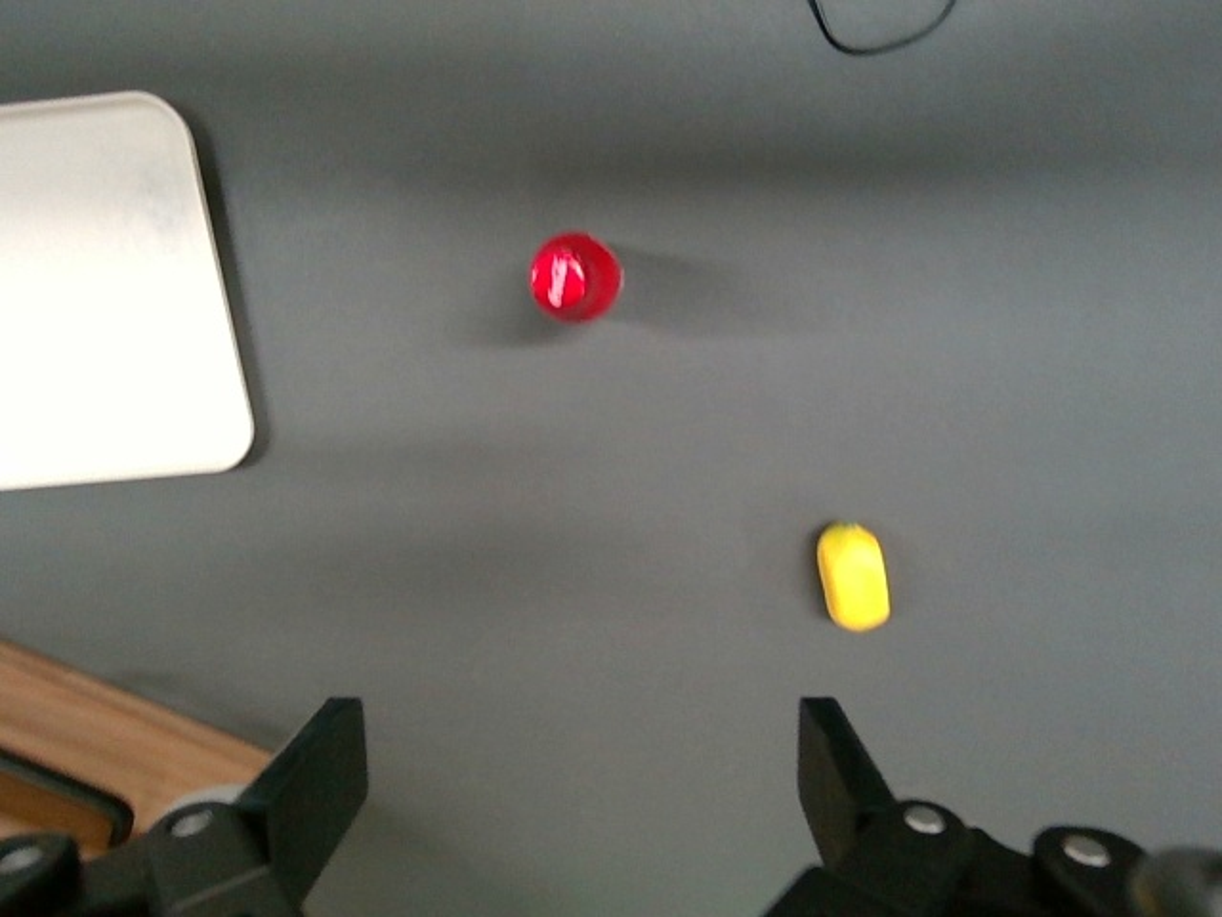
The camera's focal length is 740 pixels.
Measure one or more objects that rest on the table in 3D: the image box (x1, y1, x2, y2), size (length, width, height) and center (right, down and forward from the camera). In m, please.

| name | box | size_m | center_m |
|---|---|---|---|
| red cylindrical object | [529, 233, 622, 323] | [0.041, 0.041, 0.184] | [-0.014, -0.107, 0.437] |
| yellow plastic object | [817, 522, 890, 632] | [0.078, 0.044, 0.042] | [0.179, 0.086, 0.551] |

